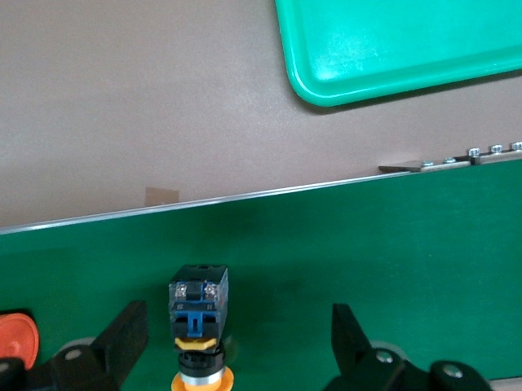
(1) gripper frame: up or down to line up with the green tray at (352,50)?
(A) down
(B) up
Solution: B
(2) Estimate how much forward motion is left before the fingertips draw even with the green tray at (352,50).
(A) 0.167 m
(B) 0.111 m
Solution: B
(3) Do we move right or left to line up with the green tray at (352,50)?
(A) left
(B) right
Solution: B
